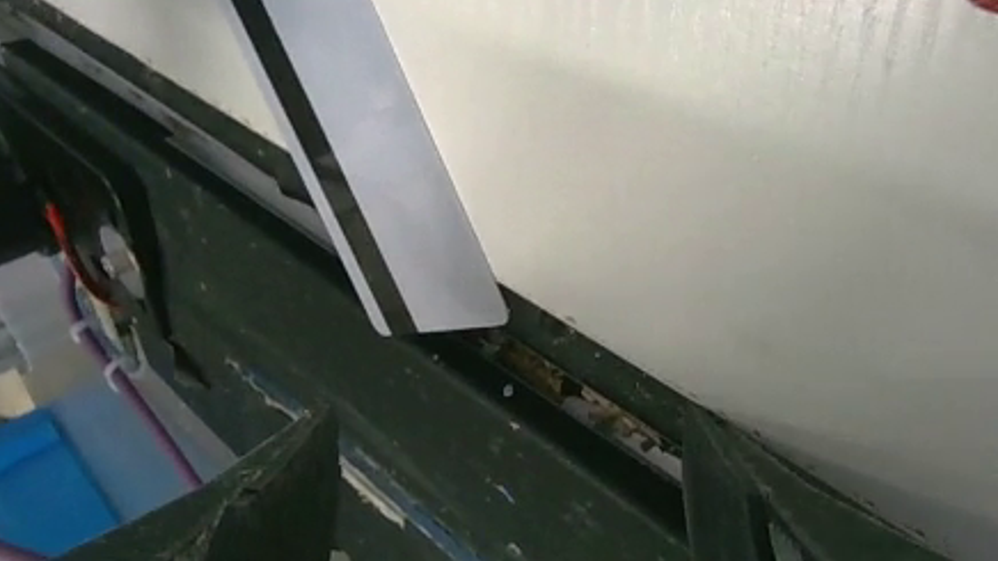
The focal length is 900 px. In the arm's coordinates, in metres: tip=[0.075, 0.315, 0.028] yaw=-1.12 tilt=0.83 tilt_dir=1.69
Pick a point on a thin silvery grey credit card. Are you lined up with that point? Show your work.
Thin silvery grey credit card: pixel (303, 17)
Spot straight below the gripper: (610, 366)
Gap right in the picture ~ -0.072 m
Gap up in the picture ~ 0.051 m
Picture right, in the arm's axes = (cos(yaw), sin(yaw)) = (cos(-1.12), sin(-1.12)) = (0.436, -0.900)
Picture up, in the arm's axes = (-sin(yaw), cos(yaw)) = (0.900, 0.436)
Move = gap right * picture right + gap up * picture up = -0.072 * (0.436, -0.900) + 0.051 * (0.900, 0.436) = (0.015, 0.087) m
New position = tip + move = (0.075, 0.315) + (0.015, 0.087) = (0.090, 0.402) m
Length of the move = sqrt(0.015**2 + 0.087**2) = 0.088 m
Lined up (within 0.02 m)? 0.088 >= 0.02, so no
